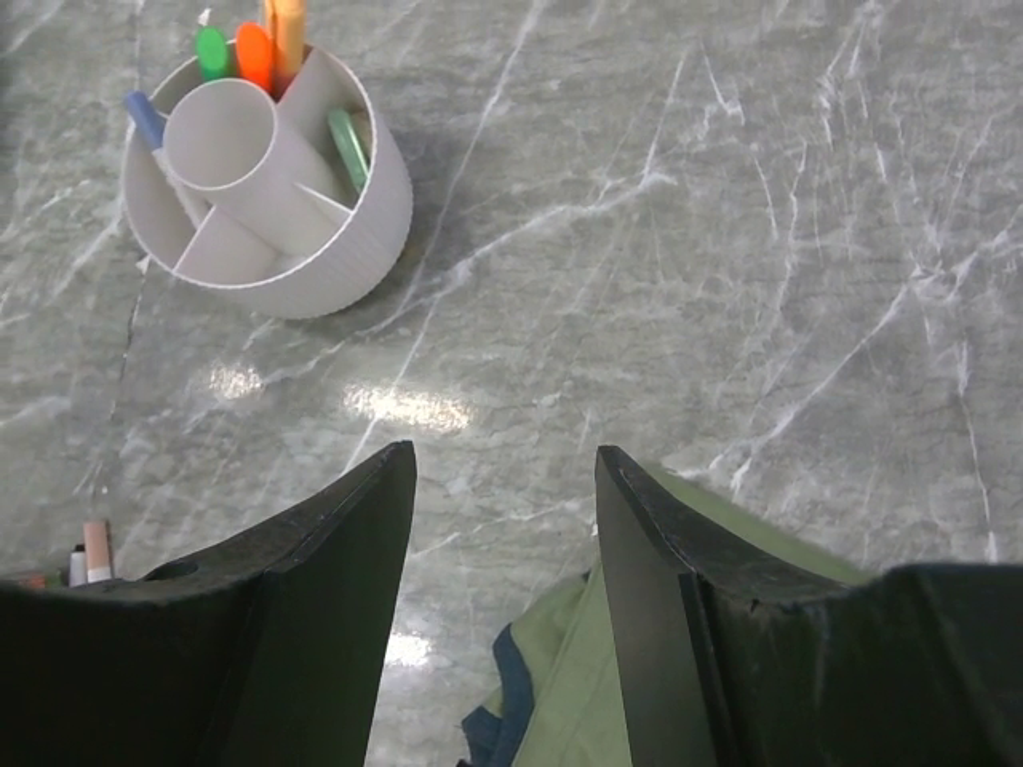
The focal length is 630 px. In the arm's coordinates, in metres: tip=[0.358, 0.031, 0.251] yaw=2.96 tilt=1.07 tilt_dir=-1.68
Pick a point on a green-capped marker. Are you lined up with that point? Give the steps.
Green-capped marker: at (211, 43)
Where the gripper would land if lowered straight down: (573, 485)
Offset right in the image ~ -0.172 m
Offset up in the image ~ 0.219 m
Image right, in the arm's axes = (cos(yaw), sin(yaw)) = (cos(2.96), sin(2.96)) = (-0.984, 0.181)
Image up, in the arm's axes = (-sin(yaw), cos(yaw)) = (-0.181, -0.984)
Move = offset right * image right + offset up * image up = -0.172 * (-0.984, 0.181) + 0.219 * (-0.181, -0.984) = (0.130, -0.247) m
Goal = tip + move = (0.358, 0.031) + (0.130, -0.247) = (0.488, -0.216) m
Length of the move = sqrt(0.130**2 + (-0.247)**2) = 0.279 m
Lined up (within 0.02 m)? 0.279 >= 0.02, so no
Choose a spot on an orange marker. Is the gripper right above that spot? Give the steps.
Orange marker: at (253, 48)
Where the gripper would land if lowered straight down: (573, 485)
Offset right in the image ~ -0.152 m
Offset up in the image ~ 0.218 m
Image right, in the arm's axes = (cos(yaw), sin(yaw)) = (cos(2.96), sin(2.96)) = (-0.984, 0.181)
Image up, in the arm's axes = (-sin(yaw), cos(yaw)) = (-0.181, -0.984)
Move = offset right * image right + offset up * image up = -0.152 * (-0.984, 0.181) + 0.218 * (-0.181, -0.984) = (0.110, -0.242) m
Goal = tip + move = (0.358, 0.031) + (0.110, -0.242) = (0.468, -0.211) m
Length of the move = sqrt(0.110**2 + (-0.242)**2) = 0.266 m
Lined up (within 0.02 m)? 0.266 >= 0.02, so no
